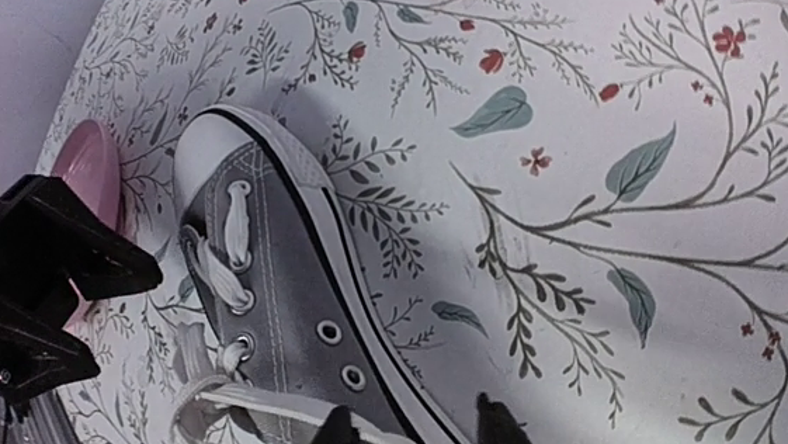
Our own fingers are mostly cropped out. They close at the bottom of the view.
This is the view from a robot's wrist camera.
Question: how far sideways is the shoe seen at x=266, y=240 from the tool tip
I need it in cm.
Answer: left: 5.4

Question: What forward distance along the gripper's axis separates the fingertips from the shoe seen at x=266, y=240? I need it in cm.
Answer: 8.0

